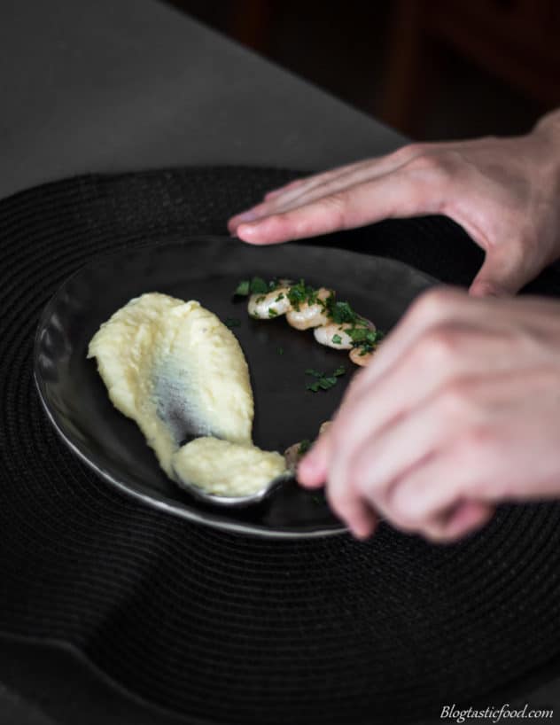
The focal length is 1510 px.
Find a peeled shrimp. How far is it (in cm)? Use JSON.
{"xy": [339, 333], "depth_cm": 95.1}
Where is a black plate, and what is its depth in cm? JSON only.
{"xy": [254, 337], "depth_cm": 96.0}
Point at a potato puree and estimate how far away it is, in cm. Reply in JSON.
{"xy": [183, 390], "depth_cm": 92.0}
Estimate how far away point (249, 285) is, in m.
0.984
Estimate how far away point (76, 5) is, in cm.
125.8
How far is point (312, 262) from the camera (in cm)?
101.5
